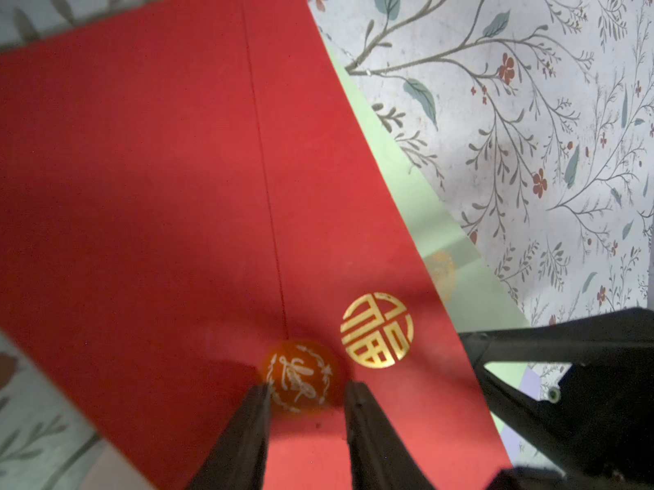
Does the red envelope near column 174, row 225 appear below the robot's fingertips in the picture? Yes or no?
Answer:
no
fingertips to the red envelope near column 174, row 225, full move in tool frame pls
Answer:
left: 3.9 centimetres / up: 5.7 centimetres / forward: 0.8 centimetres
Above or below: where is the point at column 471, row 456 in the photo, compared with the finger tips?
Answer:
below
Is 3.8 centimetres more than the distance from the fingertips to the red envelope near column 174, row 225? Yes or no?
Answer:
no
